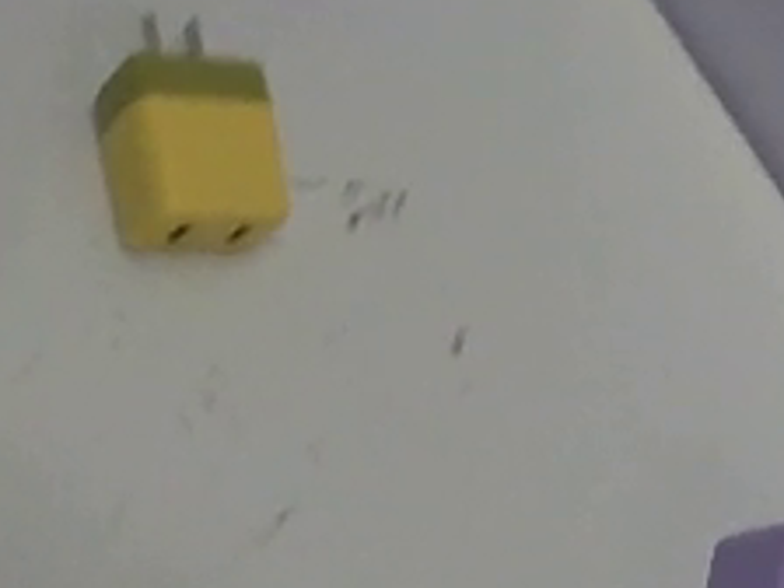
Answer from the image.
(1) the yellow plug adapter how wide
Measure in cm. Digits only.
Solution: 4.6
